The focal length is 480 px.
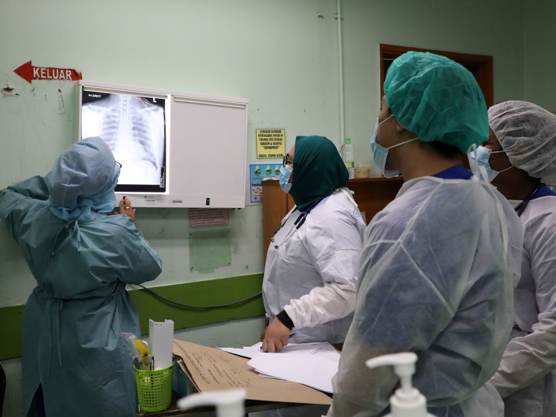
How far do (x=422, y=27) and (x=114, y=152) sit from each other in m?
2.20

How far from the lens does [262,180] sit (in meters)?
2.68

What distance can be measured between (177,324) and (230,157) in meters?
0.92

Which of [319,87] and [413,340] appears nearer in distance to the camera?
[413,340]

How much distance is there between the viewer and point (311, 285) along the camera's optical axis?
1759 mm

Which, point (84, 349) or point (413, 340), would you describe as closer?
point (413, 340)

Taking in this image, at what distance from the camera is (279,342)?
1510mm

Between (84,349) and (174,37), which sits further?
(174,37)

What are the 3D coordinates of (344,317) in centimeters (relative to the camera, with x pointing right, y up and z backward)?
(23, -38, -168)

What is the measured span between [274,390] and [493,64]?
3157 mm

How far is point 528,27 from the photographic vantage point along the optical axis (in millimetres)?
3560

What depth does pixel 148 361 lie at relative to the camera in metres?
1.24

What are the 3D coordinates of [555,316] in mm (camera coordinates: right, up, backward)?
(747, -290, -1292)

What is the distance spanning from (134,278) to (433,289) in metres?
1.40

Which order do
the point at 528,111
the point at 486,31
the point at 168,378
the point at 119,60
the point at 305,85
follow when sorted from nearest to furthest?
1. the point at 168,378
2. the point at 528,111
3. the point at 119,60
4. the point at 305,85
5. the point at 486,31

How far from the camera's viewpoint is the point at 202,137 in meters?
2.48

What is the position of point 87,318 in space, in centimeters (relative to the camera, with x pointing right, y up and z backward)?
(-74, -43, -190)

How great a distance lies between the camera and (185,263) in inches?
101

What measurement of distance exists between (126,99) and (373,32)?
164 cm

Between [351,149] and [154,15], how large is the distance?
1.33 meters

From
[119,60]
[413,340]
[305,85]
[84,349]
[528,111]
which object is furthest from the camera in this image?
[305,85]

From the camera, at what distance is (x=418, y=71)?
101 cm

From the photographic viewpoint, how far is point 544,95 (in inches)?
136
